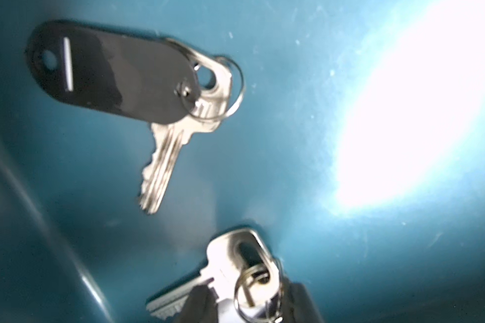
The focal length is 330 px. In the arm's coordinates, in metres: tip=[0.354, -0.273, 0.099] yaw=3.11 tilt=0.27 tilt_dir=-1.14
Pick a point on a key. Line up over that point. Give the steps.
Key: at (227, 263)
Where the gripper would land: (252, 266)
Gap right in the image ≈ -0.009 m
Gap up in the image ≈ 0.000 m
Image right, in the arm's axes = (cos(yaw), sin(yaw)) = (cos(3.11), sin(3.11)) = (-1.000, 0.032)
Image up, in the arm's axes = (-sin(yaw), cos(yaw)) = (-0.032, -1.000)
Move = gap right · image right + gap up · image up = -0.009 · (-1.000, 0.032) + 0.000 · (-0.032, -1.000) = (0.009, 0.000) m
New position = tip + move = (0.354, -0.273) + (0.009, 0.000) = (0.363, -0.273) m
Distance to move = √(0.009² + 0.000²) = 0.009 m
Lined up already (within 0.02 m)? 0.009 < 0.02, so yes
